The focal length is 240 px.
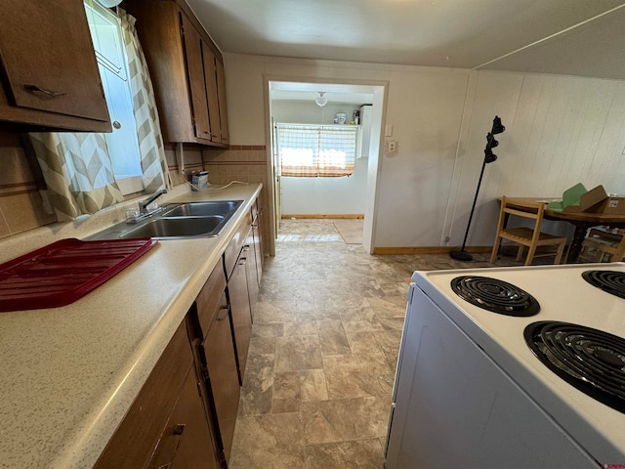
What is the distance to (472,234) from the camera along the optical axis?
3.26 metres

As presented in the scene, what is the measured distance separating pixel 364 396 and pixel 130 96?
2271 mm

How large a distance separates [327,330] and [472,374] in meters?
1.33

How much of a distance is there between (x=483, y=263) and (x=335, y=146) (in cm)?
310

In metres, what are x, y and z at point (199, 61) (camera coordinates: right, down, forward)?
(-0.86, -1.33, 1.80)

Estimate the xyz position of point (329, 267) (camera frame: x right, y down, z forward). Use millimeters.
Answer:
(204, 391, 2811)

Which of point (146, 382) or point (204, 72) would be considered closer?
point (146, 382)

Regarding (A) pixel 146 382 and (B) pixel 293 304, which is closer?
(A) pixel 146 382

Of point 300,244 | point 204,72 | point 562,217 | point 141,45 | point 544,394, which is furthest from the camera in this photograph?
point 300,244

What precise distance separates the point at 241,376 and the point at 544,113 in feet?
13.9

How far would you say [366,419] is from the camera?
120 centimetres

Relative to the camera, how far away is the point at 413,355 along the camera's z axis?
80 centimetres

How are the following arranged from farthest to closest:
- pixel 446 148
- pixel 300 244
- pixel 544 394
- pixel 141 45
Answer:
pixel 300 244
pixel 446 148
pixel 141 45
pixel 544 394

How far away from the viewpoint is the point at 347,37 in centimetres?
205

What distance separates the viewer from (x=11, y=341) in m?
0.45

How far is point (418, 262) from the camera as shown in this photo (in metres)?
3.01

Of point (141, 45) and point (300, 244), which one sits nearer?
point (141, 45)

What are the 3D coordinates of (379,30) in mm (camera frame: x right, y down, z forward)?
(547, -1666, 1925)

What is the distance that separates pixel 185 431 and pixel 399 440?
0.76 metres

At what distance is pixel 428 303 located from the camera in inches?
28.7

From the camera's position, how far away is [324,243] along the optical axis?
3.57m

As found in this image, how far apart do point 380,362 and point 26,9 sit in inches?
80.8

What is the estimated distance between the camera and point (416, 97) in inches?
107
